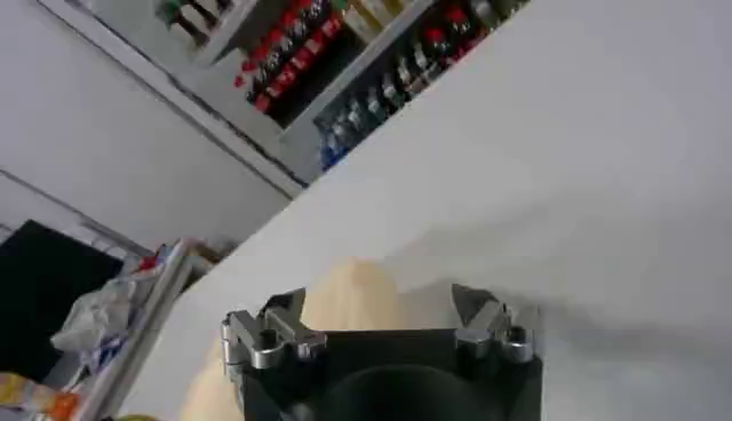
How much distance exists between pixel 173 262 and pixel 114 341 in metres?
0.278

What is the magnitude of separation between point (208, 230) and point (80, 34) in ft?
4.223

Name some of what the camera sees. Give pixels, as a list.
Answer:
- pale cloth [355,292]

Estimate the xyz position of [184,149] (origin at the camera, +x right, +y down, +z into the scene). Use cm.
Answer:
(-108.0, -39.8, 218.9)

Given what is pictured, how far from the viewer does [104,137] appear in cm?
218.4

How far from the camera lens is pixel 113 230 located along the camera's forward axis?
2.687 metres

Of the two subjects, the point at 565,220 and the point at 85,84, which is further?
the point at 85,84

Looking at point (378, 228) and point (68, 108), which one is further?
point (68, 108)

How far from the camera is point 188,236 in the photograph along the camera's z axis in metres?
2.660

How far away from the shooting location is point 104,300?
3.504 ft

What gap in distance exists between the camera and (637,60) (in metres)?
0.246

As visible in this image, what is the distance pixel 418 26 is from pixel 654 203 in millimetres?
1252

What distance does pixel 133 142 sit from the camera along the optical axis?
86.05 inches

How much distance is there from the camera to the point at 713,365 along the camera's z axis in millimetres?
136

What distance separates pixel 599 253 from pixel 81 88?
254.8cm

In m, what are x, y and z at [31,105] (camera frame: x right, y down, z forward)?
(-1.879, -0.620, 2.077)

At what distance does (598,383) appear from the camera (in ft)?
0.521

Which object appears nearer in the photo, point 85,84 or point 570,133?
point 570,133
